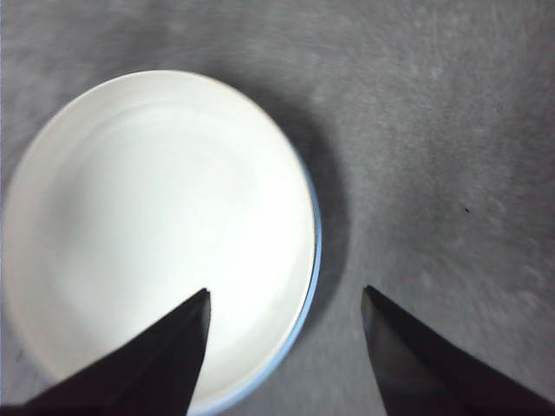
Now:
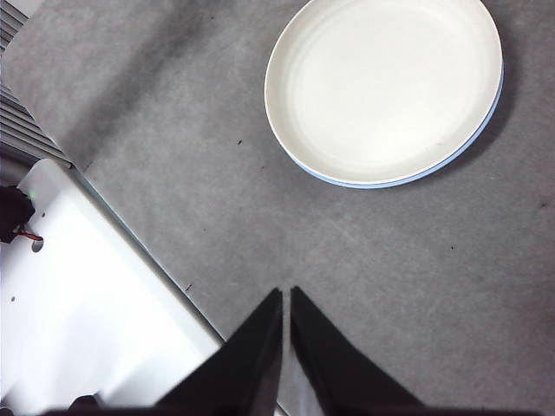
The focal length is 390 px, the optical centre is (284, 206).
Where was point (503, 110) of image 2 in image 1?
[338, 230]
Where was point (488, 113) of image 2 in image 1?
[315, 263]
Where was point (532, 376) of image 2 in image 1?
out of view
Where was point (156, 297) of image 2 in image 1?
out of view
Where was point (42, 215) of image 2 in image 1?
out of view
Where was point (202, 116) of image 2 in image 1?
out of view
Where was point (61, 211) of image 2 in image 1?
out of view
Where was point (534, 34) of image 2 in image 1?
[342, 111]
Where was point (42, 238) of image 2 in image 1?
out of view
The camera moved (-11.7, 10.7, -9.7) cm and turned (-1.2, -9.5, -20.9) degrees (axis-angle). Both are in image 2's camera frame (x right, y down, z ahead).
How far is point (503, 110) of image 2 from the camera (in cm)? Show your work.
Match in image 1: (338, 230)
Lens distortion: small
With the camera's turn undone = (338, 230) rotated by (1.2, 9.5, 20.9) degrees = (393, 253)
Disparity in y = 253 - 110 = 143 px
Pixels from centre = 253 - 206 = 47 px
Depth = (focal length * move down - pixels from centre * move ahead) / disparity = (390 * 10.7 - 47 * (-9.7)) / 143 = (4173 - (-455.9)) / 143 = 4628.9 / 143 = 32.4 cm
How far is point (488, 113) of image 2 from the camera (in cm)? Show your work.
Match in image 1: (315, 263)
Lens distortion: small
With the camera's turn undone = (315, 263) rotated by (1.2, 9.5, 20.9) degrees = (358, 275)
Disparity in y = 275 - 113 = 162 px
Pixels from centre = 275 - 206 = 69 px
Depth = (focal length * move down - pixels from centre * move ahead) / disparity = (390 * 10.7 - 69 * (-9.7)) / 162 = (4173 - (-669.3)) / 162 = 4842.3 / 162 = 29.9 cm
